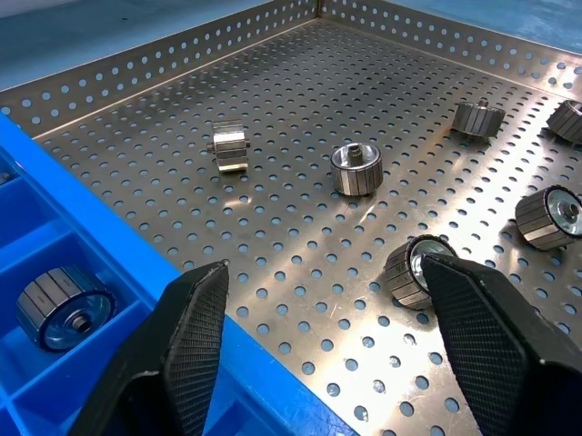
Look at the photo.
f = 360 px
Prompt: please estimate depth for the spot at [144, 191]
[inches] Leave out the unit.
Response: 10.2

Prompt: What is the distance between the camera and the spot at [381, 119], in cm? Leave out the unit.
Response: 32.6

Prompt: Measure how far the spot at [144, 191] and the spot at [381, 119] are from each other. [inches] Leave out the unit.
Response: 8.3

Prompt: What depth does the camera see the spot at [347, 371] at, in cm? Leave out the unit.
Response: 18.4

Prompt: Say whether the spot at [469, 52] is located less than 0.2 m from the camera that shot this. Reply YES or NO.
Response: NO

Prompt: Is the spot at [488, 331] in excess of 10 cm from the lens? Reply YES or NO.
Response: NO

